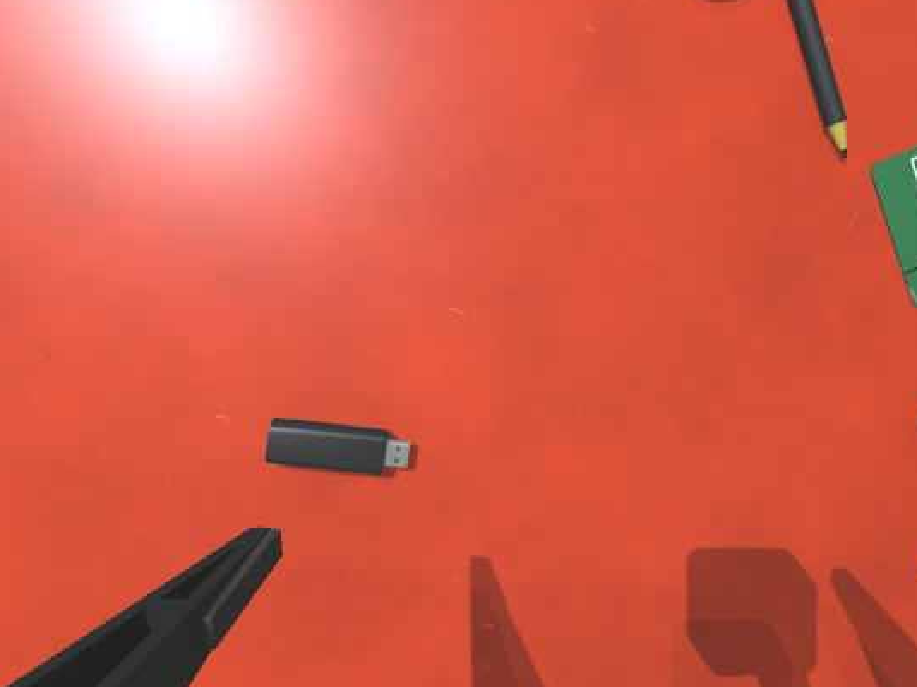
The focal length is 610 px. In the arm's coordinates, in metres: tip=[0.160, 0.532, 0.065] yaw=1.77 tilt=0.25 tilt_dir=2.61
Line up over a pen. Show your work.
Pen: pixel (809, 31)
Where the gripper would land: (524, 423)
Gap right in the image ≈ 0.089 m
Gap up in the image ≈ 0.129 m
Image right, in the arm's axes = (cos(yaw), sin(yaw)) = (cos(1.77), sin(1.77)) = (-0.198, 0.980)
Image up, in the arm's axes = (-sin(yaw), cos(yaw)) = (-0.980, -0.198)
Move = gap right · image right + gap up · image up = 0.089 · (-0.198, 0.980) + 0.129 · (-0.980, -0.198) = (-0.144, 0.062) m
Goal = tip + move = (0.160, 0.532) + (-0.144, 0.062) = (0.016, 0.594) m
Distance to move = √((-0.144)² + 0.062²) = 0.157 m
Already lined up (within 0.02 m)? 0.157 ≥ 0.02, so no
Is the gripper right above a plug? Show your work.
Plug: pixel (333, 446)
Where the gripper would land: (524, 423)
Gap right in the image ≈ -0.058 m
Gap up in the image ≈ -0.005 m
Image right, in the arm's axes = (cos(yaw), sin(yaw)) = (cos(1.77), sin(1.77)) = (-0.198, 0.980)
Image up, in the arm's axes = (-sin(yaw), cos(yaw)) = (-0.980, -0.198)
Move = gap right · image right + gap up · image up = -0.058 · (-0.198, 0.980) + (-0.005) · (-0.980, -0.198) = (0.016, -0.056) m
Goal = tip + move = (0.160, 0.532) + (0.016, -0.056) = (0.176, 0.476) m
Distance to move = √(0.016² + (-0.056)²) = 0.058 m
Lined up (within 0.02 m)? 0.058 ≥ 0.02, so no
